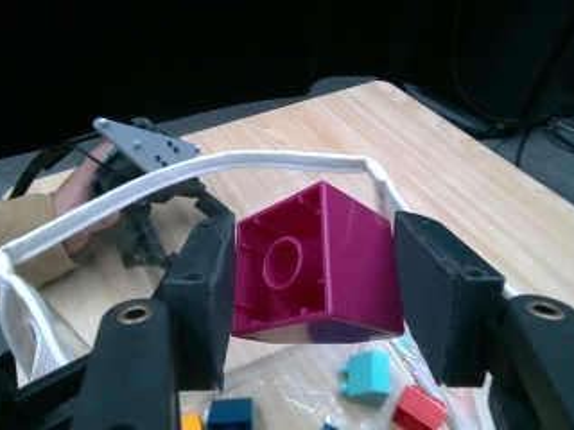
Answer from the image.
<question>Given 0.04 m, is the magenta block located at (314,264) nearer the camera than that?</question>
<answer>no</answer>
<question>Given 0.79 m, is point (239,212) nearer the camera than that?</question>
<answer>yes</answer>
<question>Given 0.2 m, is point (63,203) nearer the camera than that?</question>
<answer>no</answer>
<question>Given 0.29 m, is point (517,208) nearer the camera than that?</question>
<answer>no</answer>
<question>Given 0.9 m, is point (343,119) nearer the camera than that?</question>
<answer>yes</answer>
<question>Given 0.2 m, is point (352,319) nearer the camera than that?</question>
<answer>yes</answer>
